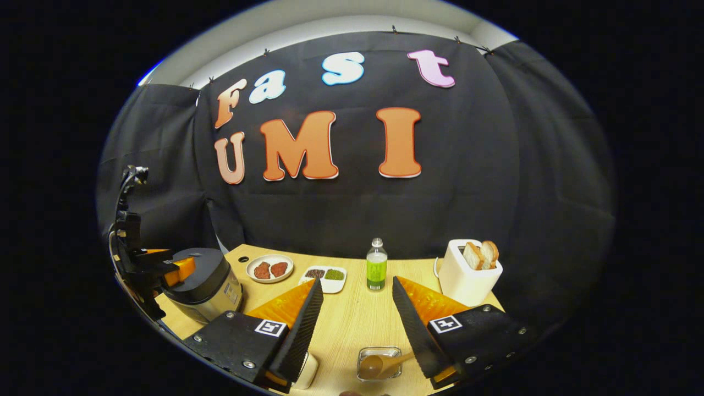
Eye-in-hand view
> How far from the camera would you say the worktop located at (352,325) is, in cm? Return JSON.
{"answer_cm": 36.3}
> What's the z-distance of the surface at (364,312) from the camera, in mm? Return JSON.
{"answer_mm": 415}
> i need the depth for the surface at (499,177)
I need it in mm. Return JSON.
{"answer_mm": 561}
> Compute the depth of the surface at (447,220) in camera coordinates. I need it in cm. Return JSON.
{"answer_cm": 65.5}
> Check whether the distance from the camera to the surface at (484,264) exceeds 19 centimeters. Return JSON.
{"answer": true}
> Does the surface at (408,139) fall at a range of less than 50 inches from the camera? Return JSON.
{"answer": true}
